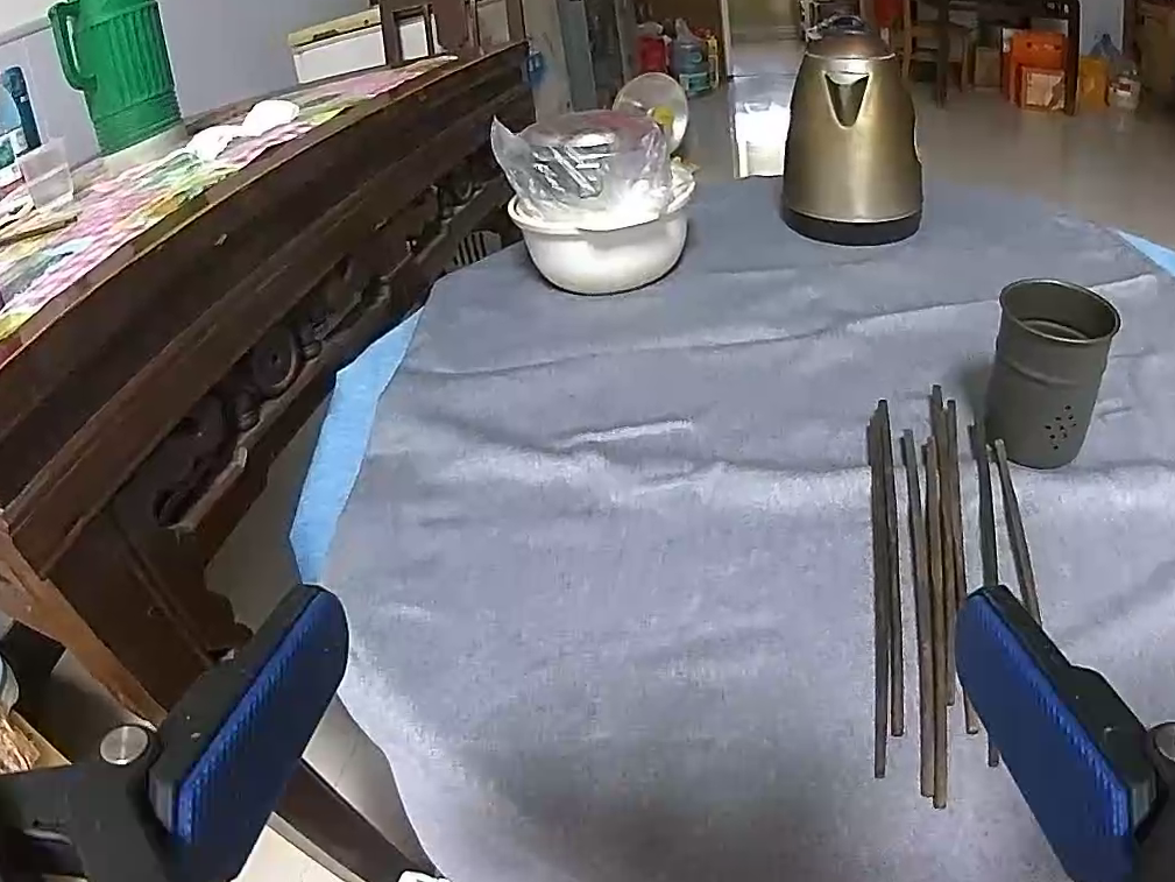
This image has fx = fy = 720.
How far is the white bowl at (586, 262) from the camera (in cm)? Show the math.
Real size ≈ 15.1 cm
Opposite edges: (527, 248), (686, 237)
Size in the image = √((686 − 527)² + (248 − 237)²) = 159 px
Depth = focal length × real size / size in the image = 720 × 15.1 / 159 = 68.4 cm
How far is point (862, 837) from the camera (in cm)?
25.0
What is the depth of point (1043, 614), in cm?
32.3
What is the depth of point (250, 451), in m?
0.493
